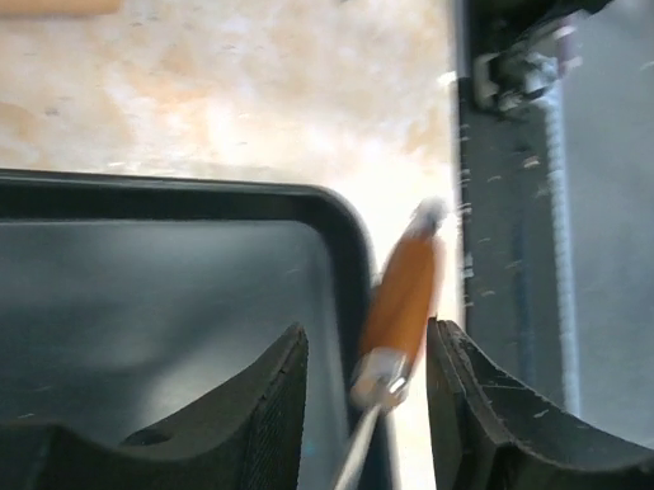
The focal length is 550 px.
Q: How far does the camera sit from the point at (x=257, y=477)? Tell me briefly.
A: About 6.9 centimetres.
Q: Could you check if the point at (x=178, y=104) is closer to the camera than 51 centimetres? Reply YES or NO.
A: YES
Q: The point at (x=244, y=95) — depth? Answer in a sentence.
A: It's about 31.0 centimetres away.
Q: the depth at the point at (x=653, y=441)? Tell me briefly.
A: Looks like 49.8 centimetres.
